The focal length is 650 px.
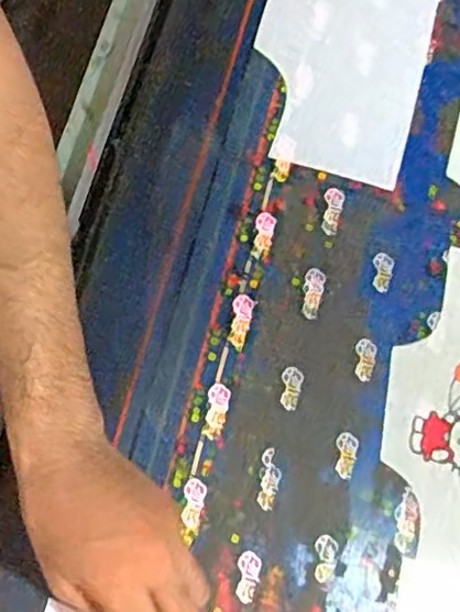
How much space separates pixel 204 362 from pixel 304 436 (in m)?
0.095

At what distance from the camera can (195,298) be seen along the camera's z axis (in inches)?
21.10

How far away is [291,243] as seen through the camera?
0.552 meters

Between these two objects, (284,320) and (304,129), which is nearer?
(284,320)

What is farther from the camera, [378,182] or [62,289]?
[378,182]

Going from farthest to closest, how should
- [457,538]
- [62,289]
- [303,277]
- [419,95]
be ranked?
1. [419,95]
2. [303,277]
3. [457,538]
4. [62,289]

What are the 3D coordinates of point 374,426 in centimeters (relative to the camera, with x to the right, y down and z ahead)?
(10.8, 9.3, 51.4)

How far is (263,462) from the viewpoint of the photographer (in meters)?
0.493

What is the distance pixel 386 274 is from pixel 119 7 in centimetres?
33.7

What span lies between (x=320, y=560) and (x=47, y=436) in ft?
0.755

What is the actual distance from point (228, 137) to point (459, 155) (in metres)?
0.202

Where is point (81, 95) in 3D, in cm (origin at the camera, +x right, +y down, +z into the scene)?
(-13.8, -19.5, 58.4)

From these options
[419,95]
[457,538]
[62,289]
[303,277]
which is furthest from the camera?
[419,95]

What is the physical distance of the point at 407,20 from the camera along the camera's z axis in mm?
640

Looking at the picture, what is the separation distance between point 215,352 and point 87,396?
15.3 cm

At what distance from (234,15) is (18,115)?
38.0 centimetres

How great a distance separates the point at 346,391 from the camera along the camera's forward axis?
52.0 cm

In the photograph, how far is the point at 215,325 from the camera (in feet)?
1.720

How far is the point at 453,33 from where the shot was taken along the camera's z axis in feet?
2.123

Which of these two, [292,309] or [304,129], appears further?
[304,129]

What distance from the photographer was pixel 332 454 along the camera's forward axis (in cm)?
50.2

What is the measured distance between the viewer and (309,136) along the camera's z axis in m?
0.586

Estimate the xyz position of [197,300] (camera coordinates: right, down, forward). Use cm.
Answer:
(-2.9, -0.5, 53.5)
